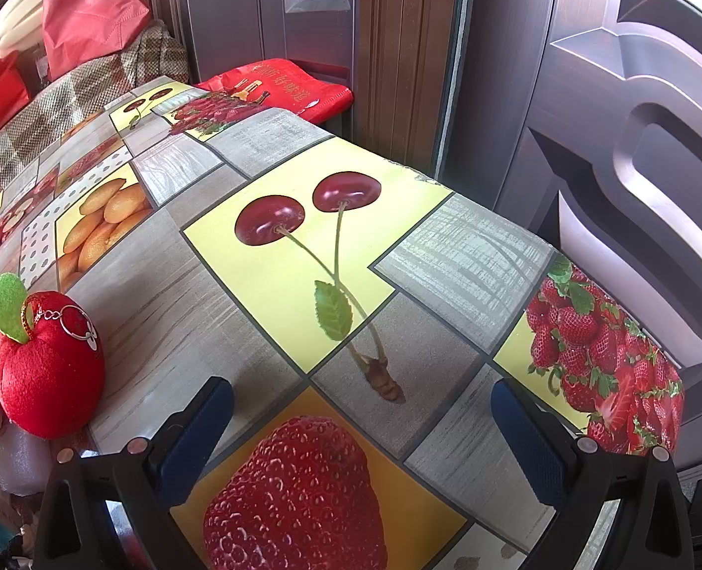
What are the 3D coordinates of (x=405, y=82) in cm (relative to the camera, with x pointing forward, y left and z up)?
(26.2, -5.3, 20.8)

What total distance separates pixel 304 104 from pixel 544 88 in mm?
399

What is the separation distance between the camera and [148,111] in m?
0.303

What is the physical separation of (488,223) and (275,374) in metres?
0.129

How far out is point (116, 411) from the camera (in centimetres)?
10.1

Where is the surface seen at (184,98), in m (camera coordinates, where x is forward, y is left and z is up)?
(0.310, 0.224, 0.250)

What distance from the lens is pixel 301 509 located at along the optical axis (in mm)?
85

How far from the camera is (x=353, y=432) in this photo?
0.331ft

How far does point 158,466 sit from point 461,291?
13.0 cm

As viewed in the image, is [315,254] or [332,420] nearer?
[332,420]

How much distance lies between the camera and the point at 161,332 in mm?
126

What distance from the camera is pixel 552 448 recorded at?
60 mm

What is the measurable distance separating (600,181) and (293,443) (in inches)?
15.70

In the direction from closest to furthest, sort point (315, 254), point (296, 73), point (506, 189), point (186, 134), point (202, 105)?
point (315, 254), point (186, 134), point (202, 105), point (506, 189), point (296, 73)

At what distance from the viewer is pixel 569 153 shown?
0.275 meters

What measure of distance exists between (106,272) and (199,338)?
96 mm

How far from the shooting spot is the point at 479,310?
0.409ft

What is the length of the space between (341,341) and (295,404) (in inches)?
1.21

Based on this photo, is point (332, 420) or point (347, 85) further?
point (347, 85)

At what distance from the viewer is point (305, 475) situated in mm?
92

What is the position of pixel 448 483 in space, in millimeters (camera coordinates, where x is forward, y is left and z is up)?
(89, -34, -71)

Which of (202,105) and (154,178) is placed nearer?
(154,178)

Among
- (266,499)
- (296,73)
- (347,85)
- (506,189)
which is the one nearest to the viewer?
(266,499)
